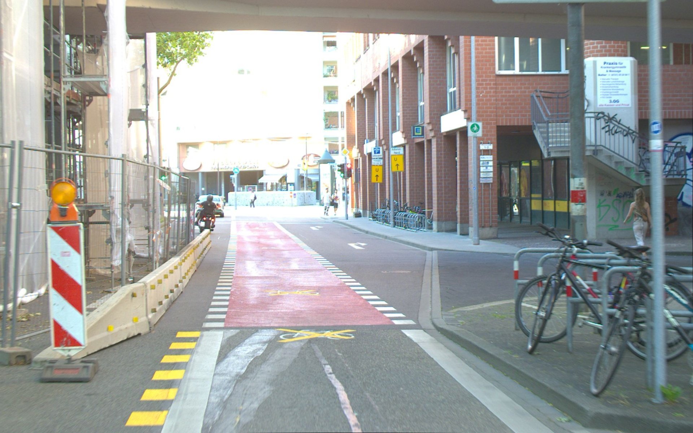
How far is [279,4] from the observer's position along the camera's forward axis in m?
23.7

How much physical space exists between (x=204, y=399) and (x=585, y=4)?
8070 mm

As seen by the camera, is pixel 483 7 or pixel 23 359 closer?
pixel 23 359

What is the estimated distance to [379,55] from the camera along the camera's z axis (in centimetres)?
6802

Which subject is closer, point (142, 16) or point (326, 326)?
point (326, 326)

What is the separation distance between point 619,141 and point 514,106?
465 centimetres

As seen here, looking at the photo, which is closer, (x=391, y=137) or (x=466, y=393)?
(x=466, y=393)

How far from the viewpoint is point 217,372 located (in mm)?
10954

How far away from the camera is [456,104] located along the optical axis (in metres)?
47.0

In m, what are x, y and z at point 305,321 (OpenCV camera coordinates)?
(-0.49, 1.36, 15.48)

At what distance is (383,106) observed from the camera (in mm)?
71406

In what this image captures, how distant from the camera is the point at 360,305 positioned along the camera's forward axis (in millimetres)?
17939

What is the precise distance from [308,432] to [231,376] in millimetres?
2715

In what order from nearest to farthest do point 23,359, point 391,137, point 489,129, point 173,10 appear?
point 23,359, point 173,10, point 489,129, point 391,137

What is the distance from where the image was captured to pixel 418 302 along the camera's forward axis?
60.5 feet

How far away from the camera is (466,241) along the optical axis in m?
40.4

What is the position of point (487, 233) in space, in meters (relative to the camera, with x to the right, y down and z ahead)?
(4.18, 0.61, 36.10)

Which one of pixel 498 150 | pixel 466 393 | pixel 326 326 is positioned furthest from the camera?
pixel 498 150

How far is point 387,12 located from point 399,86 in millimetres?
37802

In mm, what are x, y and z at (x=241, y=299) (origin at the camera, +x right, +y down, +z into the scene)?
(-1548, 1310, 18644)

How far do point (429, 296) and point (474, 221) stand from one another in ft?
79.0

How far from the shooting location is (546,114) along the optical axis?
130 ft

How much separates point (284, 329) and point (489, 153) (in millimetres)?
25647
